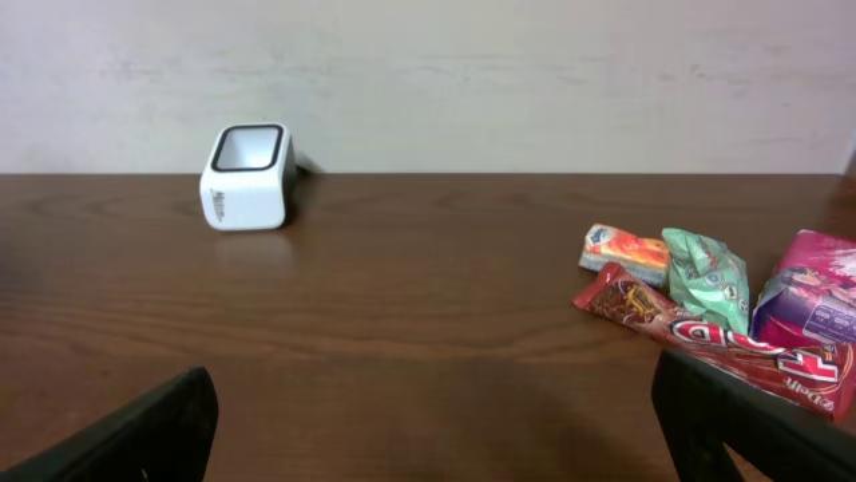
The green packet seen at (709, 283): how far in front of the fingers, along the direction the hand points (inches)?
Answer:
About 8.7 in
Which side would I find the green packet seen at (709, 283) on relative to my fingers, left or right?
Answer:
Right
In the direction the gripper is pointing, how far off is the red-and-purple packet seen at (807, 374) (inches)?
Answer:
About 5.3 in
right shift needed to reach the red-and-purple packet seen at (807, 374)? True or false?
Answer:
True
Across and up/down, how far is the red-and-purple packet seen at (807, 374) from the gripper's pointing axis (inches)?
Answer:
9.1 in right, 4.4 in down
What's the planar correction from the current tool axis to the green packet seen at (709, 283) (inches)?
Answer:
8.7 in right, 3.9 in down
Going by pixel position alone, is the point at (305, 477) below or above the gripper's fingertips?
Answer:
Below
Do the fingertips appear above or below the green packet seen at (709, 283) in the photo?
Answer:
Below
